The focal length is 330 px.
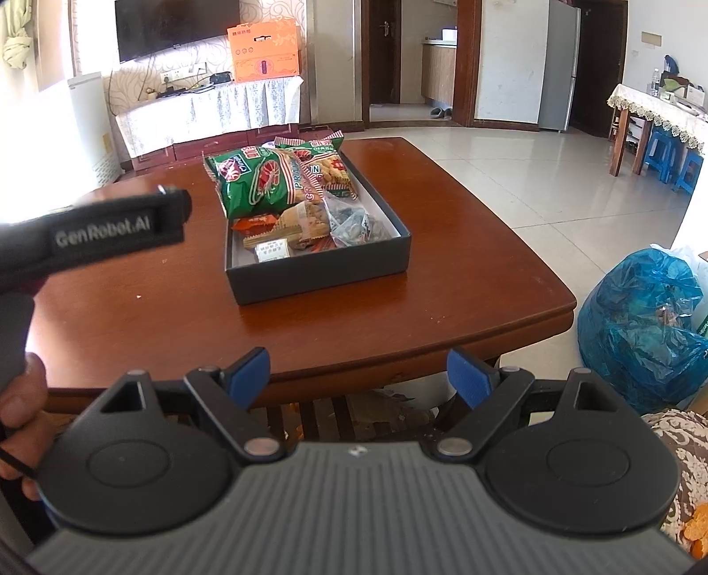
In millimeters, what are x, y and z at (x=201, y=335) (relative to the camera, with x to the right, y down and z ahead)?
(-141, 55, 266)

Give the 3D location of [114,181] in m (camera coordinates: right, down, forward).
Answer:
(-1.753, -0.665, 1.797)

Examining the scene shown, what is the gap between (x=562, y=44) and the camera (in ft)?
7.014

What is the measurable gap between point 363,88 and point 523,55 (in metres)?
1.541

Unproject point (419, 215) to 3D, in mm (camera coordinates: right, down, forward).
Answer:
(78, -77, 418)

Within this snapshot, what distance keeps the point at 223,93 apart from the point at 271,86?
0.970ft

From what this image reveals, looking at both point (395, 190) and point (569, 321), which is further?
point (395, 190)

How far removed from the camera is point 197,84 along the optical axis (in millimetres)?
1843

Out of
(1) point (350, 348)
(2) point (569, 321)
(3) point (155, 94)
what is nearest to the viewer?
(1) point (350, 348)

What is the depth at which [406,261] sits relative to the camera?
32.1 cm

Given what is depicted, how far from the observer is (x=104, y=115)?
159.5cm

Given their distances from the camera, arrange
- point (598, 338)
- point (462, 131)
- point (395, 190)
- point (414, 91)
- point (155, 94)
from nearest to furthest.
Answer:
point (395, 190) → point (598, 338) → point (155, 94) → point (462, 131) → point (414, 91)

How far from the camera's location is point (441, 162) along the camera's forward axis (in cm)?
181.5

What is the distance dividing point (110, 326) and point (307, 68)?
89.59 inches

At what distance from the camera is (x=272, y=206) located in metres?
0.358

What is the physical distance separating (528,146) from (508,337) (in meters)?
2.508

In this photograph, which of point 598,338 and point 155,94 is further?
point 155,94

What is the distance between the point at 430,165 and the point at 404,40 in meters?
3.413

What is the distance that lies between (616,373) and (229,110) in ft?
7.070

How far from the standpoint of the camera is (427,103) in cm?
337.1

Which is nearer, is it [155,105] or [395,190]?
[395,190]

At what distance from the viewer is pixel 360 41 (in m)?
1.919

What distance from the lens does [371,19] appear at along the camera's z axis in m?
2.767
